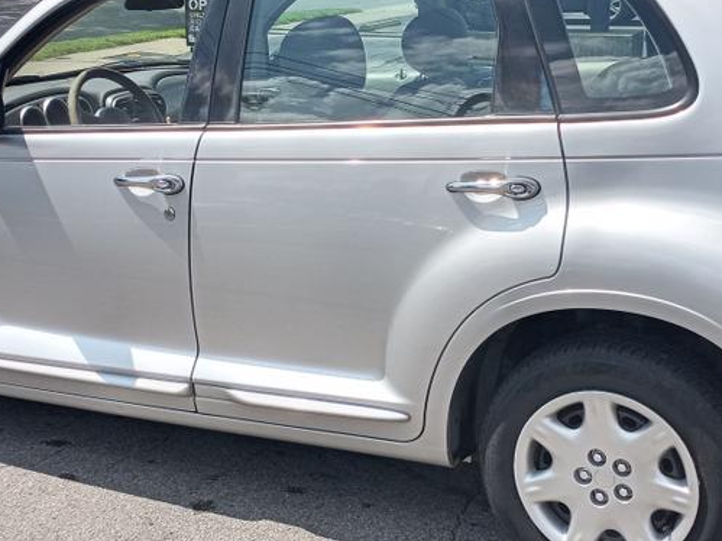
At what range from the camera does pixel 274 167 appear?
3.58m

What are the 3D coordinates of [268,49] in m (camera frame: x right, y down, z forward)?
(-0.29, -0.69, 3.74)

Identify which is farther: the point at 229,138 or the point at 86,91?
the point at 86,91

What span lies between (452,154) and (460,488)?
4.23 feet

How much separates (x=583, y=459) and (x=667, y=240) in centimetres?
64

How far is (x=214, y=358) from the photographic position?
380cm

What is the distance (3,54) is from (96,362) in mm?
1123

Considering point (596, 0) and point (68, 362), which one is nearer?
point (596, 0)

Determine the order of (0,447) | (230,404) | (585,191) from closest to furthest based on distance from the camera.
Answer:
(585,191), (230,404), (0,447)

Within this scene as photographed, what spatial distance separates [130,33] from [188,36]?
34 cm

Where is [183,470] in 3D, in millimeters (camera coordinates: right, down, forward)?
(-623, 703, 4235)

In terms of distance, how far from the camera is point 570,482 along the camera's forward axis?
3260 mm

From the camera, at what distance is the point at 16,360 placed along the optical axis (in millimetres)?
4123

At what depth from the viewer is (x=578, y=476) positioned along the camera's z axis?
3250 mm

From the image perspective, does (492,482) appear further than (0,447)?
No

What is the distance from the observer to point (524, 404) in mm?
3262

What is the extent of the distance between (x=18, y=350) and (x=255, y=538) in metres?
1.08

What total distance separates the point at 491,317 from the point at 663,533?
0.75m

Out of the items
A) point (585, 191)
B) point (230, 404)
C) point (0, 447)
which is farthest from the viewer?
point (0, 447)

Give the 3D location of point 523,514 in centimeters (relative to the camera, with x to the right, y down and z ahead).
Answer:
(45, 68, 335)

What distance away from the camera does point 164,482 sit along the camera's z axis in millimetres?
4146

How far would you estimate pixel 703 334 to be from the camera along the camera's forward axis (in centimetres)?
301

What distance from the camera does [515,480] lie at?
3.34 meters
